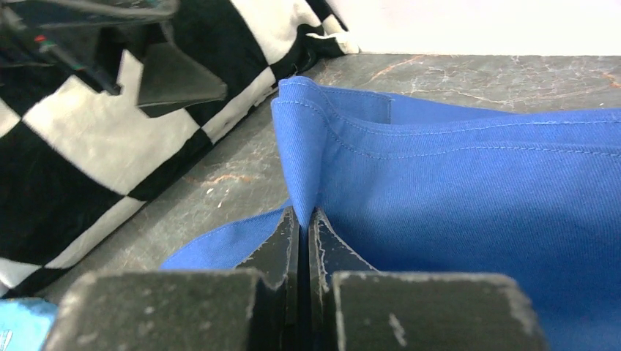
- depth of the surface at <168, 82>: 260 mm
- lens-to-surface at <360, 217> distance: 148 mm
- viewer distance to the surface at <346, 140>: 157 mm
